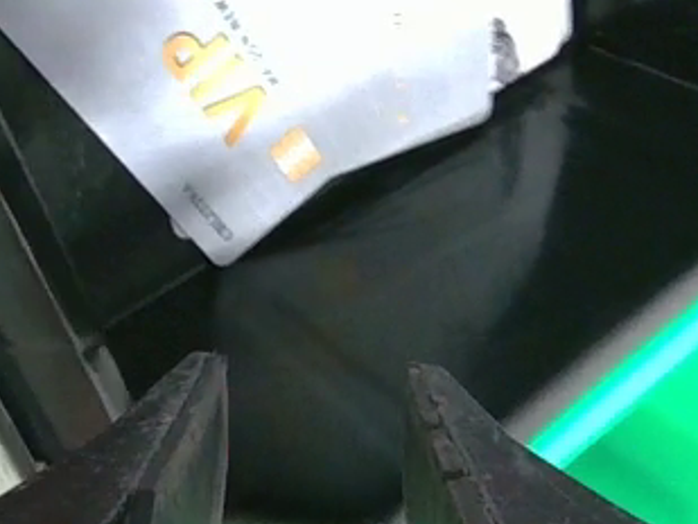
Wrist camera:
[request] If I drew a straight line from the spot at pixel (12,425) to the spot at pixel (577,107), how long would it be?
1. 202 mm 2. 141 mm
[reply] 2. 141 mm
[request] From this vantage point, how far off is the spot at pixel (394,385)?
1. 83 mm 2. 364 mm 3. 174 mm 4. 40 mm
[reply] 3. 174 mm
[request] Report the depth value at the spot at pixel (32,141).
1. 98 mm 2. 170 mm
[reply] 2. 170 mm
